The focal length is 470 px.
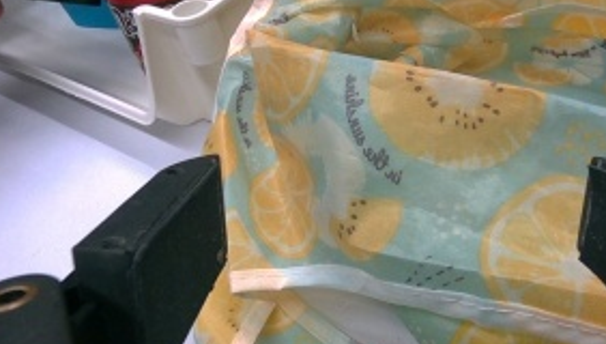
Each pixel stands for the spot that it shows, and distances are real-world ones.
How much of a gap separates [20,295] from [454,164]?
0.338ft

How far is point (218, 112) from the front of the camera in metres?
0.196

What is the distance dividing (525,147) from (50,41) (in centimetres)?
37.1

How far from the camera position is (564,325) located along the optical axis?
10.8 cm

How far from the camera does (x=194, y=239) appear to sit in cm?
8.6

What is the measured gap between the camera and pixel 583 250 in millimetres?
88

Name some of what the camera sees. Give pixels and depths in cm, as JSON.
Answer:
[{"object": "cloth", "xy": [465, 108], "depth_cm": 12.7}]

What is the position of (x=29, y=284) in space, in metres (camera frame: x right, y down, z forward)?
(-0.036, 0.015, 0.067)

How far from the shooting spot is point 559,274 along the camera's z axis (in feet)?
0.364

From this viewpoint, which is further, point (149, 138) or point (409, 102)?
point (149, 138)

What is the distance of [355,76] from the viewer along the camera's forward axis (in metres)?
0.137

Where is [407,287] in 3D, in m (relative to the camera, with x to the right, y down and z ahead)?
(0.029, 0.032, 0.129)

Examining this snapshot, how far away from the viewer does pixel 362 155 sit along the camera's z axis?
0.137 m

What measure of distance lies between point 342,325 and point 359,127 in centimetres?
7.6

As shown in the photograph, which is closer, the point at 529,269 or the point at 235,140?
the point at 529,269

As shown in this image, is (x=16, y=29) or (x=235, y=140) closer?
(x=235, y=140)

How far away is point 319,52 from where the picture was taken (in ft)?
0.471

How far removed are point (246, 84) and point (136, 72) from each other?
0.515ft
